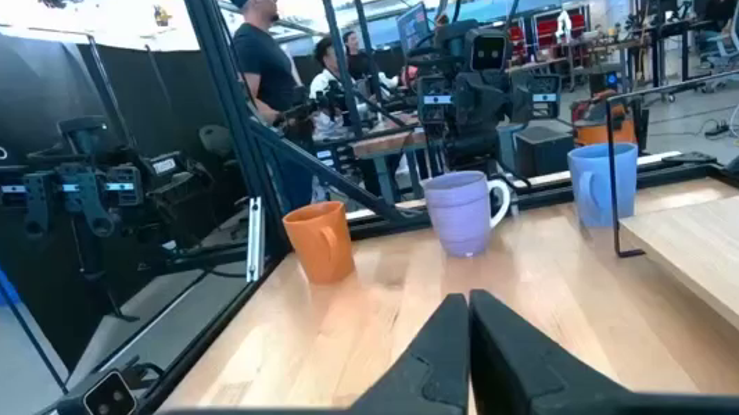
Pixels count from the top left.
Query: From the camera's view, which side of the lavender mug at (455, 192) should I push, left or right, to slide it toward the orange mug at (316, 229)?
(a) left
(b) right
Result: b
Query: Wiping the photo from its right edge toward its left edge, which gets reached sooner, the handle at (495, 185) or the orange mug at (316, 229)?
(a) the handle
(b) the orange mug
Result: a
